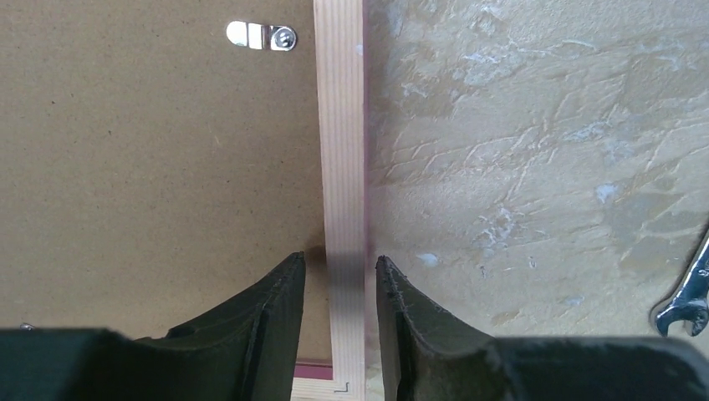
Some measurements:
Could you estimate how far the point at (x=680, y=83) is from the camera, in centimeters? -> 12
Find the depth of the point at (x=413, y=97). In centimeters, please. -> 13
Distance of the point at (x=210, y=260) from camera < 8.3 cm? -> no
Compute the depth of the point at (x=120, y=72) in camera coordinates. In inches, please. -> 5
